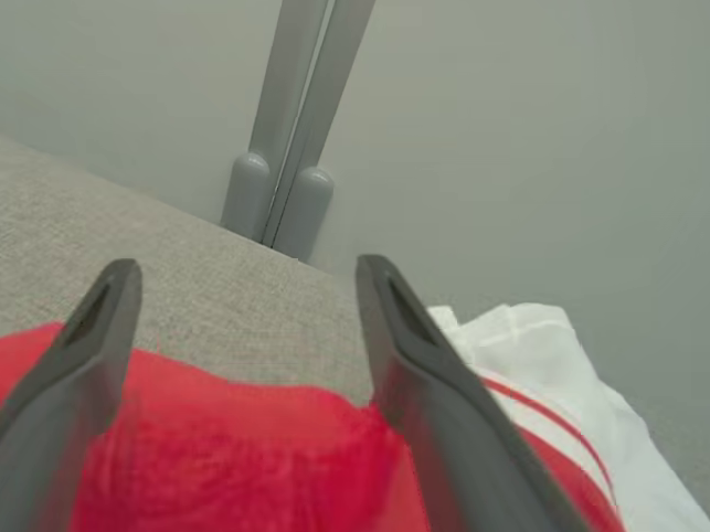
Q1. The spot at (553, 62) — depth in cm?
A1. 44.5 cm

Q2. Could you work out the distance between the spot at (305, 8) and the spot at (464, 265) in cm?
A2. 28.4 cm

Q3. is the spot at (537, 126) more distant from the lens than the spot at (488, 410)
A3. Yes

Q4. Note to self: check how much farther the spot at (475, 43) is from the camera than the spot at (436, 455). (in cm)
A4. 36.5 cm

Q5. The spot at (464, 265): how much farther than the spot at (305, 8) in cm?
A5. 12.8 cm

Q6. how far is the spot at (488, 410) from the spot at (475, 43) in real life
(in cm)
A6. 41.8 cm

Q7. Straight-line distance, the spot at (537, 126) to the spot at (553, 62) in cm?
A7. 5.2 cm

